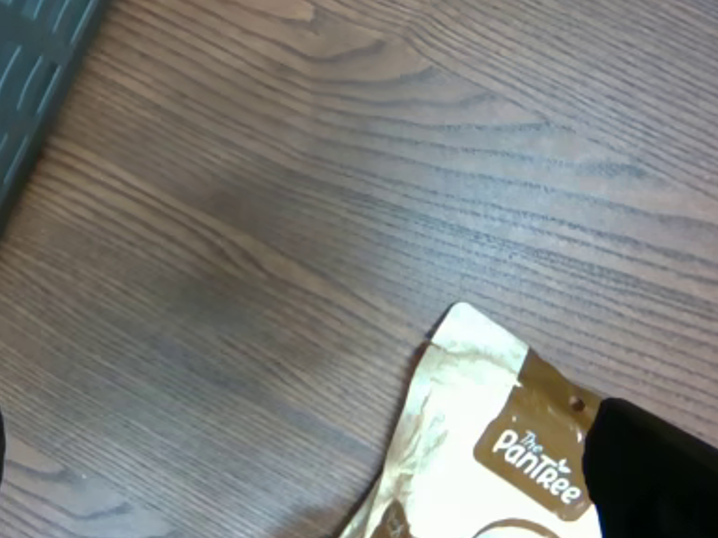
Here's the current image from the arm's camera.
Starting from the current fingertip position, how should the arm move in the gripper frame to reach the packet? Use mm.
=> 95 mm right, 179 mm down and 135 mm forward in the hand's frame.
